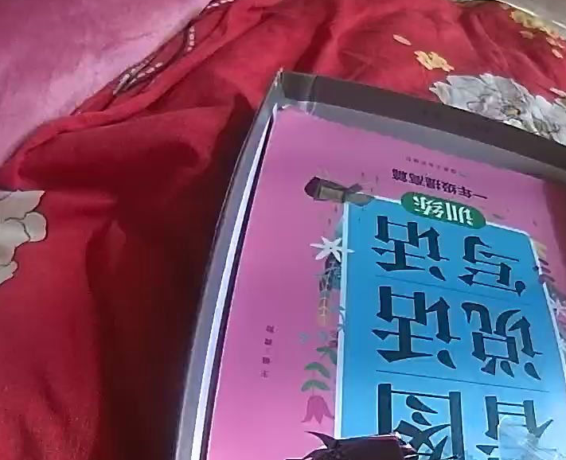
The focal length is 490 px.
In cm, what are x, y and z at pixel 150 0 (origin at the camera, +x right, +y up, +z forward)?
(-10.8, 18.4, 34.9)

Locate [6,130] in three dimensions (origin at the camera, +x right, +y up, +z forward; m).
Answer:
(-0.149, 0.062, 0.233)

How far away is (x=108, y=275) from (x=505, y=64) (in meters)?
0.450

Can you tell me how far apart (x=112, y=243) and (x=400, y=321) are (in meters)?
0.145

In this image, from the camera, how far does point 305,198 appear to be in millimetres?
258

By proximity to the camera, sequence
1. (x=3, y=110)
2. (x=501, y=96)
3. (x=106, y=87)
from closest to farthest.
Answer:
1. (x=3, y=110)
2. (x=106, y=87)
3. (x=501, y=96)

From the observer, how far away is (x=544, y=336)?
21.6 cm

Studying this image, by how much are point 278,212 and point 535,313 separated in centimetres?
14.1

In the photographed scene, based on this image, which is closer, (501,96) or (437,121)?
(437,121)

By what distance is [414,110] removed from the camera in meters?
0.305

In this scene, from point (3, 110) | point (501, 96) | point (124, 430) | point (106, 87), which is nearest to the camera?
point (124, 430)

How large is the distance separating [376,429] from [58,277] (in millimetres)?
163

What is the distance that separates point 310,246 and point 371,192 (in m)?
0.057

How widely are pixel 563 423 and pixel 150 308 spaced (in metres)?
0.193

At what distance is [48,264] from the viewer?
0.743ft

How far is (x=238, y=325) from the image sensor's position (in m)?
0.199

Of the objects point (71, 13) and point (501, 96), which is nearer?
point (71, 13)

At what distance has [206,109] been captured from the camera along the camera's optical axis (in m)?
0.274

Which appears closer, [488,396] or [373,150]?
[488,396]

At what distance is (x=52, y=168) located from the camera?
0.801 ft

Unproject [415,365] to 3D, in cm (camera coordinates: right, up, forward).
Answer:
(5.6, -5.7, 19.6)

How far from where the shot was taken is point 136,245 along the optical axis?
23.6 cm

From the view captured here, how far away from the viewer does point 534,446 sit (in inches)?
6.82
